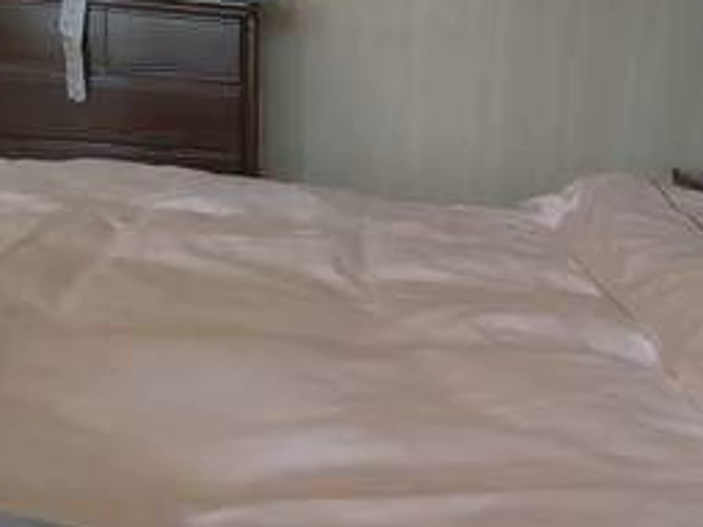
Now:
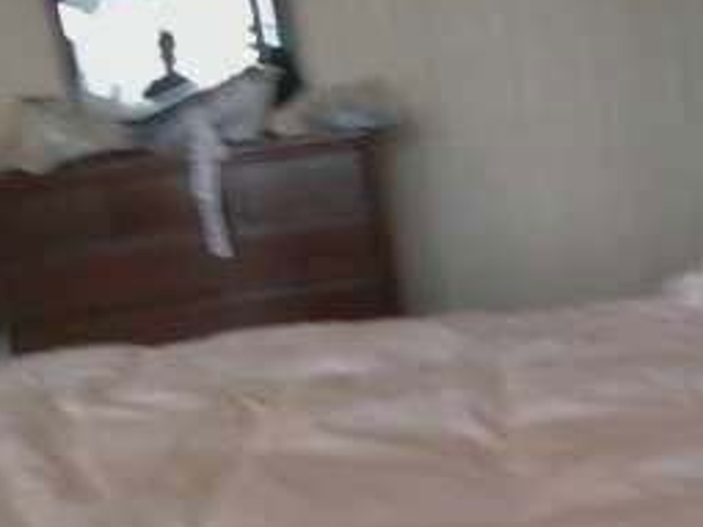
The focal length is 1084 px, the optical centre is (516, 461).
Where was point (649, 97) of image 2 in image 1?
[532, 39]
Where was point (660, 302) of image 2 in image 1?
[517, 215]
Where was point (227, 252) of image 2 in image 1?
[79, 95]
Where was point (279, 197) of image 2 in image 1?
[145, 50]
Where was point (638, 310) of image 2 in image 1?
[495, 216]
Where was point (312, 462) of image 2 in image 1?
[171, 270]
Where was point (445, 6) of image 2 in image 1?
out of view
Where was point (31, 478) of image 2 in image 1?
out of view
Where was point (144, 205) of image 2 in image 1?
out of view
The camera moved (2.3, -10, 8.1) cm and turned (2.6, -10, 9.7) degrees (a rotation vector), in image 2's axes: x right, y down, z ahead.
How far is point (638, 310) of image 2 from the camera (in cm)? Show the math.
Match in image 1: (495, 216)
Lens distortion: small
Without the rotation = (495, 216) rotated by (-2.6, 10, -9.7) degrees = (647, 256)
Disparity in y = 256 - 310 = -54 px
Pixels from centre = 256 - 461 = -205 px
Depth = (focal length × move down - pixels from centre × move ahead) / disparity = (1084 × (-10) - (-205) × 8.1) / (-54) = (-10840 - (-1660.5)) / (-54) = -9179.5 / (-54) = 170.0 cm
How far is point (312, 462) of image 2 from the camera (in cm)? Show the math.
Match in image 1: (171, 270)
Lens distortion: small
Without the rotation = (171, 270) rotated by (-2.6, 10, -9.7) degrees = (349, 369)
Disparity in y = 369 - 462 = -93 px
Pixels from centre = 369 - 461 = -92 px
Depth = (focal length × move down - pixels from centre × move ahead) / disparity = (1084 × (-10) - (-92) × 8.1) / (-93) = (-10840 - (-745.2)) / (-93) = -10094.8 / (-93) = 108.5 cm
